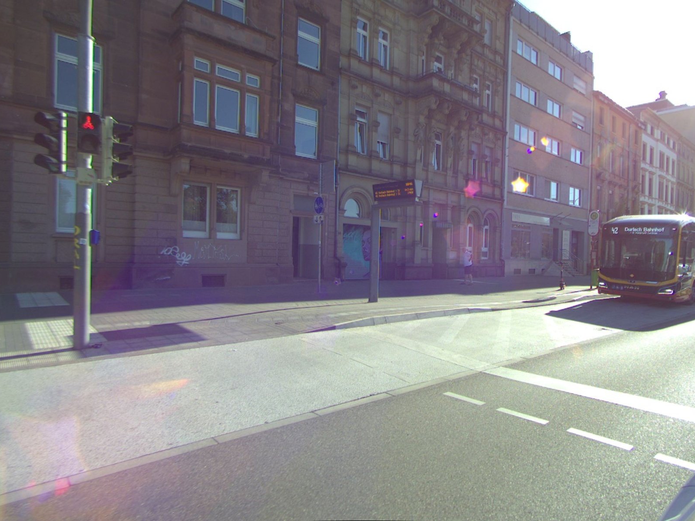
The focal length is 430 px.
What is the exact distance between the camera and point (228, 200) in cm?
1623

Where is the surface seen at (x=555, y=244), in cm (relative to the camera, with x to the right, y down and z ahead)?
(1613, -122, 3278)

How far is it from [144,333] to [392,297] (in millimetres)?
8216

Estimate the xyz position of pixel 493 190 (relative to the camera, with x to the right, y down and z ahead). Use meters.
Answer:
(9.25, -4.27, 26.82)

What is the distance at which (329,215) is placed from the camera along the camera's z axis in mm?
18715

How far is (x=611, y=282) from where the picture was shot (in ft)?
51.4

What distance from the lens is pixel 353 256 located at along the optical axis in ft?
68.0

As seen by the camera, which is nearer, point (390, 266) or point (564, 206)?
point (390, 266)

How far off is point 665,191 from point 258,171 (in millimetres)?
52805

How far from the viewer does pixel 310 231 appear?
769 inches

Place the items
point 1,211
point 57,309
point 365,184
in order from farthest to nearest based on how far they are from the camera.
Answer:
point 365,184 → point 1,211 → point 57,309

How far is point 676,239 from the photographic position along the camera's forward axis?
1421cm

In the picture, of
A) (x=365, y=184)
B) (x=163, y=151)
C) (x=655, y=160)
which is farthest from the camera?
(x=655, y=160)

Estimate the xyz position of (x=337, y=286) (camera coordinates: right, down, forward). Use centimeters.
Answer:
(-38, 96, 1661)

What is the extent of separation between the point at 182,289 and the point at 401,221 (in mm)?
11417

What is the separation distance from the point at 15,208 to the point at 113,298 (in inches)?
151

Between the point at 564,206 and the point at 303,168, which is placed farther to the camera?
the point at 564,206

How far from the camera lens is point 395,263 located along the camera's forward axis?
21.3 m

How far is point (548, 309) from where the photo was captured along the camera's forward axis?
39.7 feet

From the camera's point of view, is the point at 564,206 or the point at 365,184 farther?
the point at 564,206

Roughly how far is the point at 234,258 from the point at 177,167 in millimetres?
3641

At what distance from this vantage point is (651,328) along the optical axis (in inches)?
376

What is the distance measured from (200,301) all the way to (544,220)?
1063 inches
